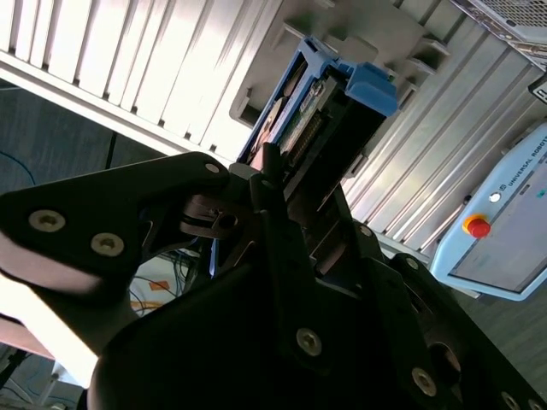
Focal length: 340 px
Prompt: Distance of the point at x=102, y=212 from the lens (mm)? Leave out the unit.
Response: 78

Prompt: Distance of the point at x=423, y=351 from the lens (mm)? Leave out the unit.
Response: 77

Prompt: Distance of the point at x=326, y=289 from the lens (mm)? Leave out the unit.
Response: 90

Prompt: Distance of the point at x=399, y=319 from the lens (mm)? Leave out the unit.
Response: 83

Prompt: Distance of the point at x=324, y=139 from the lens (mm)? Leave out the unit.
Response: 125

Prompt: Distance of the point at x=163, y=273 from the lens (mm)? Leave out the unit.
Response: 1524

